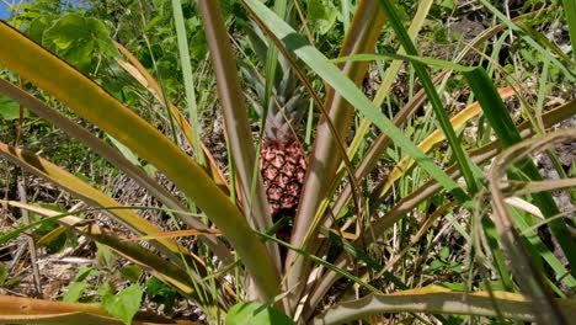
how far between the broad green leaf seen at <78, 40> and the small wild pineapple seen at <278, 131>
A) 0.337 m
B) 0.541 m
A
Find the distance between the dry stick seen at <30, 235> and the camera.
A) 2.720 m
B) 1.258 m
B
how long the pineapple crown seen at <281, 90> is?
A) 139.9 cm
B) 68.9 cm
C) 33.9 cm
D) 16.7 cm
D
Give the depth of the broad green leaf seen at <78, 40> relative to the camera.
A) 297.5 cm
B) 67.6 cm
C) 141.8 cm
C
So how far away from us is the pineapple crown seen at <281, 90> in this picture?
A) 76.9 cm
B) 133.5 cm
B
